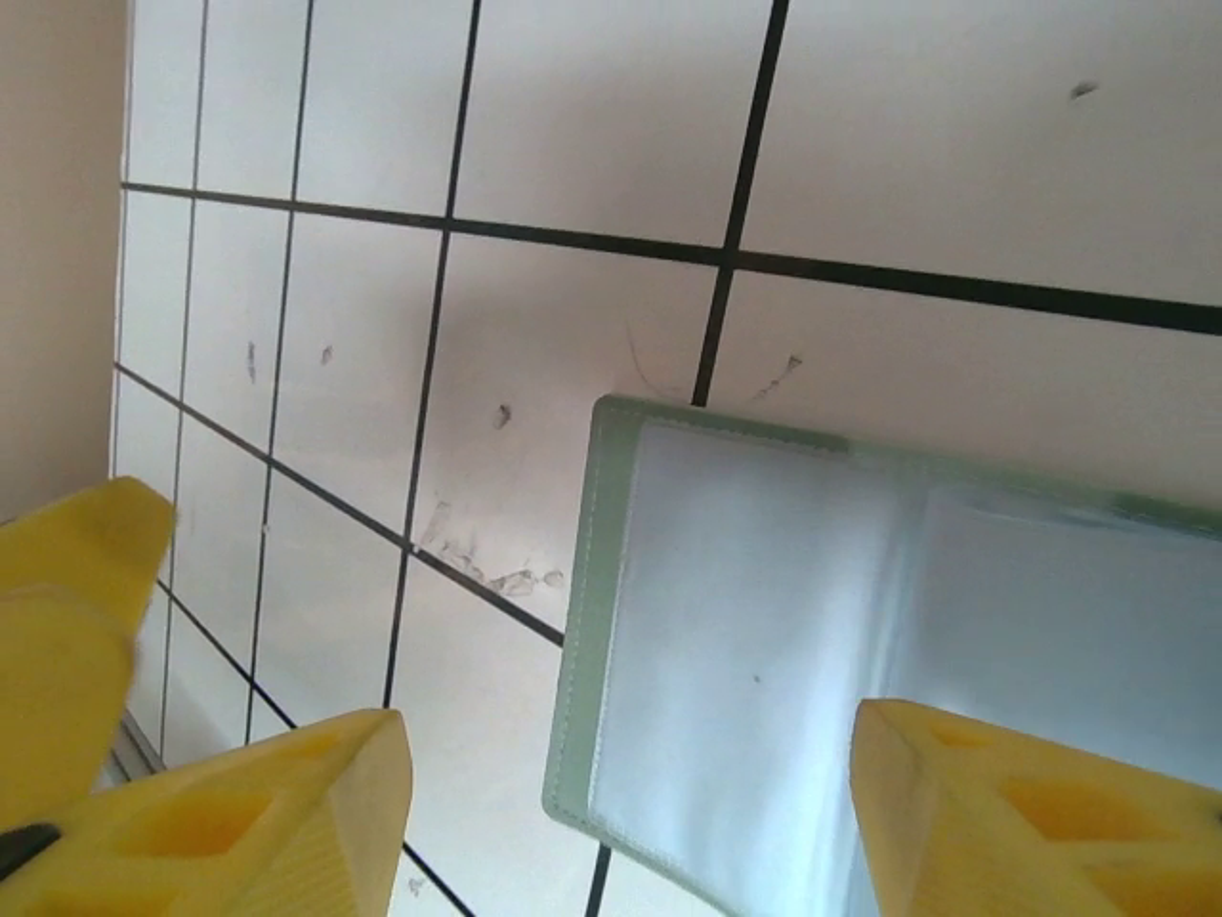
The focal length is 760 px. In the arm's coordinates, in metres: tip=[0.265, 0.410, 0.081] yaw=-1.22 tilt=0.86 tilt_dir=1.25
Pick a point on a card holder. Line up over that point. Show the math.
Card holder: pixel (764, 631)
Going straight down, the gripper lands at: (862, 650)
Gap right in the image ≈ -0.021 m
Gap up in the image ≈ 0.001 m
Image right, in the arm's axes = (cos(yaw), sin(yaw)) = (cos(-1.22), sin(-1.22)) = (0.344, -0.939)
Image up, in the arm's axes = (-sin(yaw), cos(yaw)) = (0.939, 0.344)
Move = gap right * image right + gap up * image up = -0.021 * (0.344, -0.939) + 0.001 * (0.939, 0.344) = (-0.006, 0.020) m
New position = tip + move = (0.265, 0.410) + (-0.006, 0.020) = (0.259, 0.430) m
Distance to move = sqrt((-0.006)^2 + 0.020^2) = 0.021 m
Lined up before the move (within 0.02 m)? 0.021 >= 0.02, so no
